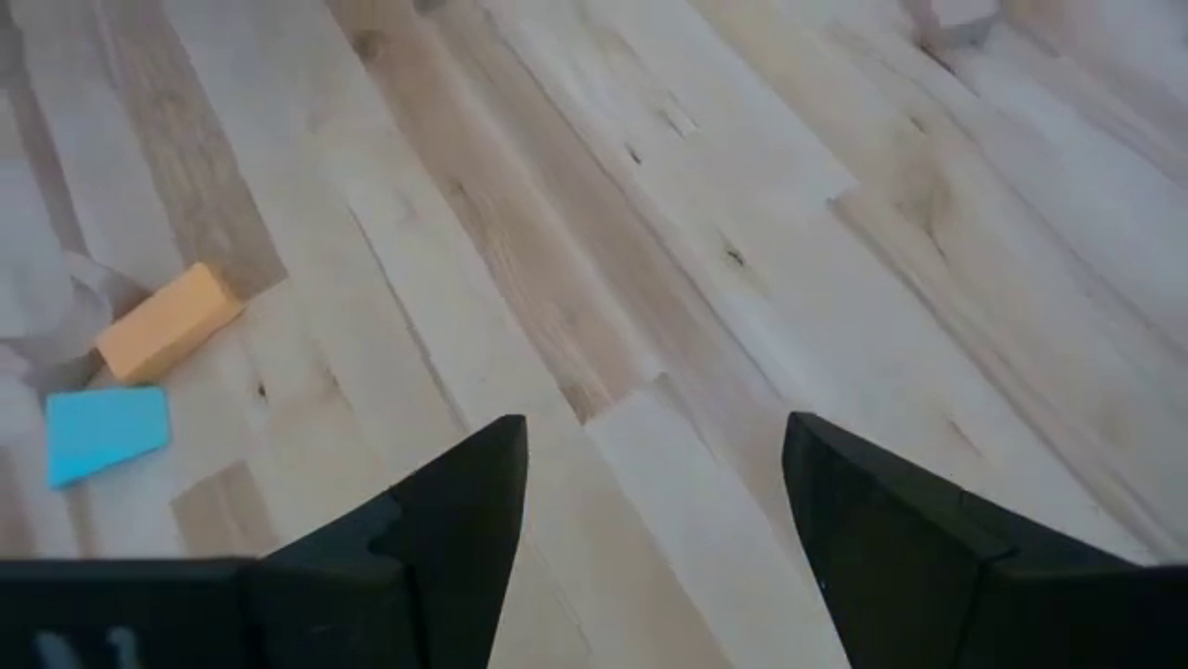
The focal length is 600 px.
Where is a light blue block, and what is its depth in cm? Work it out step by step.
Location: (104, 424)
Opposite edges: (103, 391), (110, 465)
Size in the image = sqrt((110 - 103)^2 + (465 - 391)^2) = 74 px
Physical size ≈ 3.4 cm
Distance = focal length * physical size / size in the image = 600 * 3.4 / 74 = 27.6 cm
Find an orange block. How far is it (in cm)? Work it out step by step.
Location: (192, 307)
Opposite edges: (112, 369), (224, 285)
Size in the image = sqrt((224 - 112)^2 + (369 - 285)^2) = 140 px
Physical size ≈ 6.4 cm
Distance = focal length * physical size / size in the image = 600 * 6.4 / 140 = 27.4 cm
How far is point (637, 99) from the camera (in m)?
0.320
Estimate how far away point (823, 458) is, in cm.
8.8
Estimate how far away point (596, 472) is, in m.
0.255
